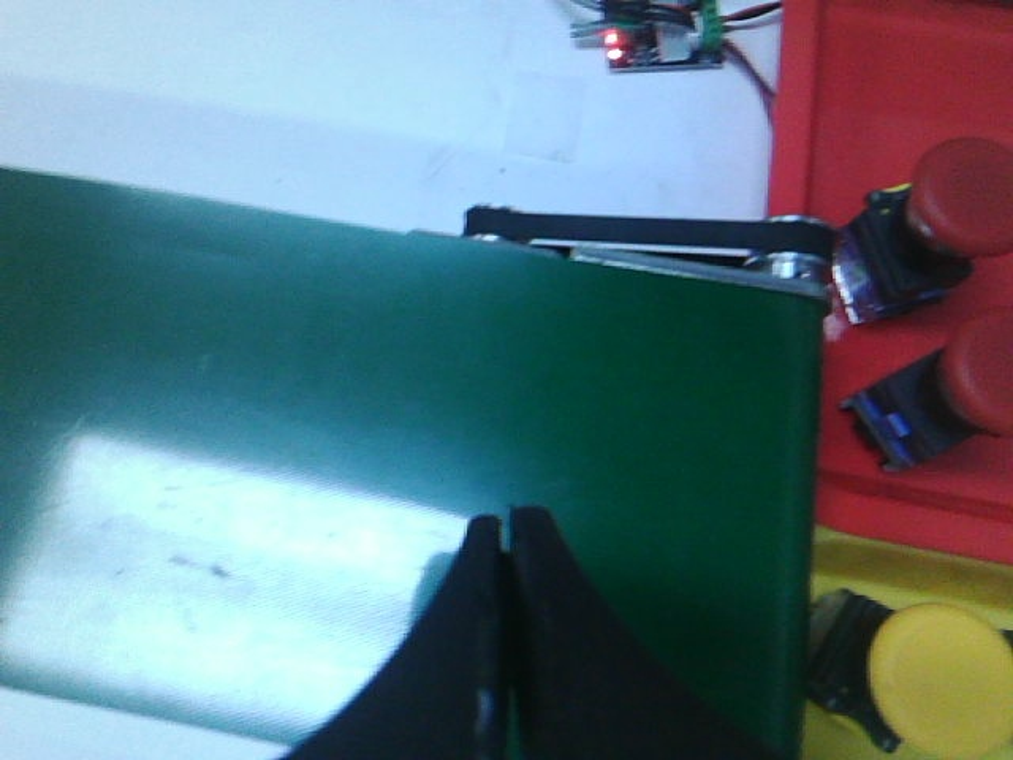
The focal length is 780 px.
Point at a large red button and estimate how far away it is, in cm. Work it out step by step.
Pixel: (961, 182)
Edges: (960, 138), (960, 252)
Span in the image = 252 - 138 = 114 px
True span: about 3.5 cm
Depth = focal length * true span / span in the image = 780 * 3.5 / 114 = 23.9 cm
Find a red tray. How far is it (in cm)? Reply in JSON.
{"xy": [884, 79], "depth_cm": 32.6}
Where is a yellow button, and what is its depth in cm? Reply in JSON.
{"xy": [940, 664], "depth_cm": 19.7}
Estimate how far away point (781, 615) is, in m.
0.209
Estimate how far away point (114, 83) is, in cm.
33.5
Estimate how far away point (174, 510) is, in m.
0.215
